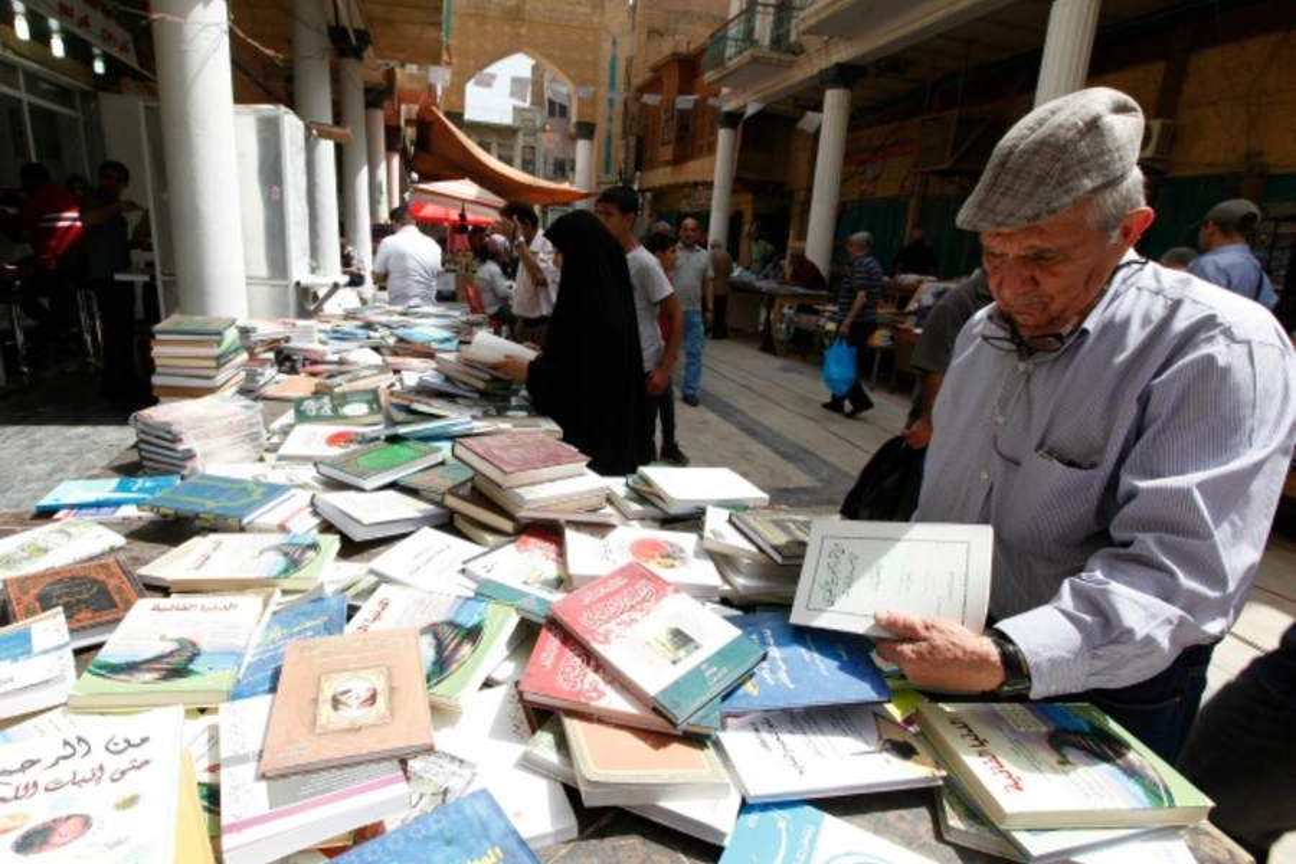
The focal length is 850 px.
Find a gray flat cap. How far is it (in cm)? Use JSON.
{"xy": [1056, 160], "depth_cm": 78.3}
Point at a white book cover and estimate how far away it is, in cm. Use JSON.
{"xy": [824, 752], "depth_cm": 78.0}
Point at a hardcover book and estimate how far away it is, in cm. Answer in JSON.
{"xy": [1059, 766], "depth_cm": 75.5}
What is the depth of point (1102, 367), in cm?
86.0
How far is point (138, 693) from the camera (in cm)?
79.7
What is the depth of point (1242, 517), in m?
0.774
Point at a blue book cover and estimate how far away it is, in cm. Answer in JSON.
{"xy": [804, 668], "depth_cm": 84.8}
